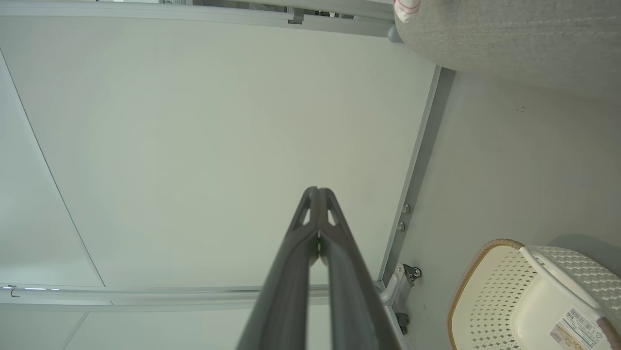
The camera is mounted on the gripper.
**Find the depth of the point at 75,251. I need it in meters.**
Close to 0.772 m.

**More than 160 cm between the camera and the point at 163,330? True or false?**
False.

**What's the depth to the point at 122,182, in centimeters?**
The camera is 68.3 cm from the point at 122,182.

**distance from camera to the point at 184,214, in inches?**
Somewhere near 29.9 in.

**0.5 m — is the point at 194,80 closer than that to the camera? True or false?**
False.

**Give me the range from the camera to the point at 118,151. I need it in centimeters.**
Depth: 64.0 cm.

